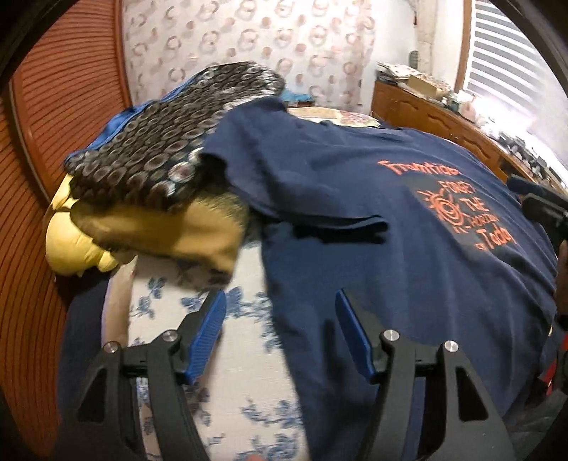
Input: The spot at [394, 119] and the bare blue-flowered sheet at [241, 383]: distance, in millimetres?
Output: 2277
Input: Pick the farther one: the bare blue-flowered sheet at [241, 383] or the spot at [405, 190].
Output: spot at [405, 190]
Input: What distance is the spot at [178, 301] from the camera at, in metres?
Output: 0.138
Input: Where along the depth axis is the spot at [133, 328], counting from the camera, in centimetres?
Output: 11.8
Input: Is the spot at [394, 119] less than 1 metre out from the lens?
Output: no
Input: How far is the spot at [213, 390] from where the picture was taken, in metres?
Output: 0.100
